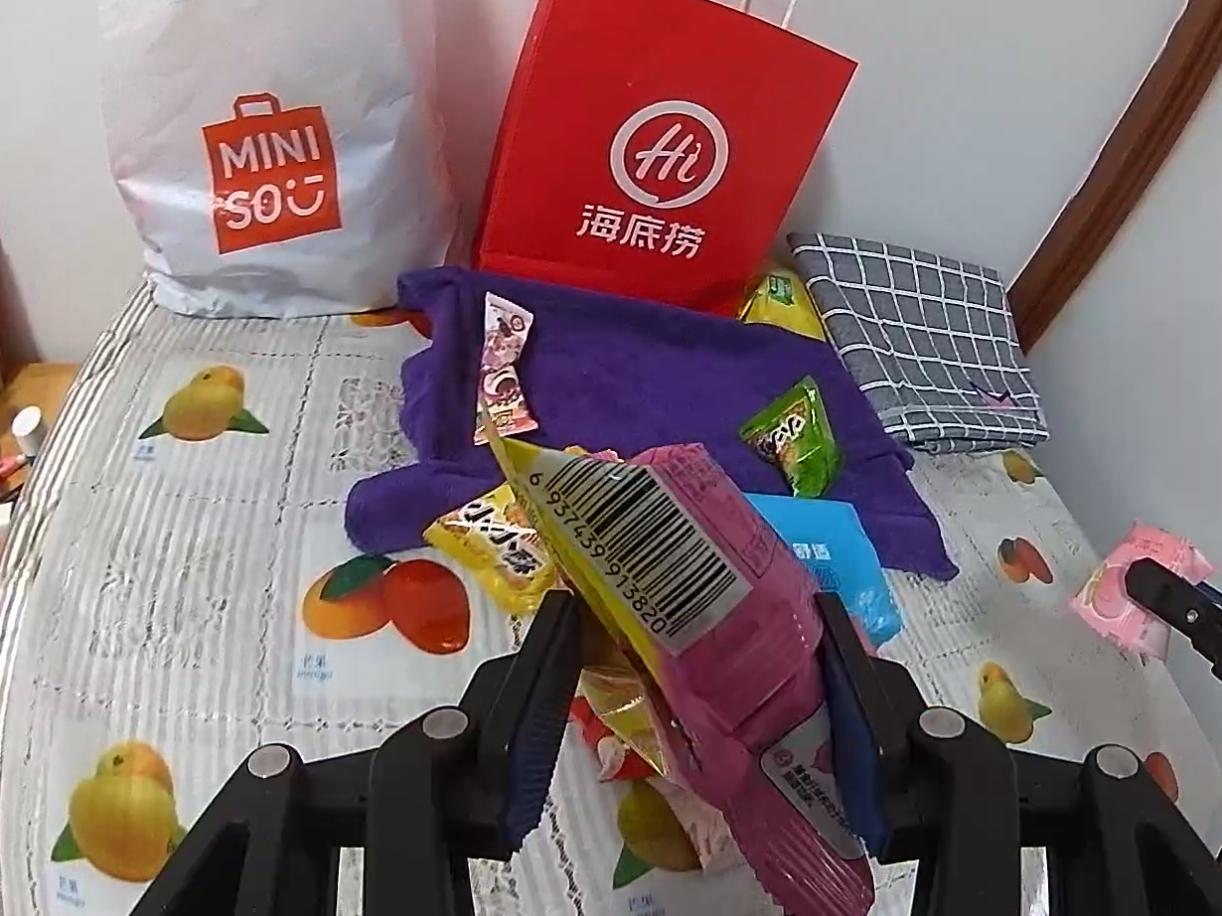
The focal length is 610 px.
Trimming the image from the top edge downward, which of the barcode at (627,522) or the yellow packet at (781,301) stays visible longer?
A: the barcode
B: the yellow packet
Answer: A
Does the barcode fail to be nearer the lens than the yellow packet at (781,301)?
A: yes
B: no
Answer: B
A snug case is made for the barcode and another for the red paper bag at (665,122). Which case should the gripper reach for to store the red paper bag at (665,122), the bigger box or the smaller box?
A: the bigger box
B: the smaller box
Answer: A
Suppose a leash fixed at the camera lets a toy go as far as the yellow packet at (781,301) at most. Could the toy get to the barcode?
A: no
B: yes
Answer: B
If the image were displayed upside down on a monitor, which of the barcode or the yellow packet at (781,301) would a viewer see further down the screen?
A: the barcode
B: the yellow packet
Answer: B
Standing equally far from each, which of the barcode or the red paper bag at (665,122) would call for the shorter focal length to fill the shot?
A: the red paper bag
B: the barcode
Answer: A
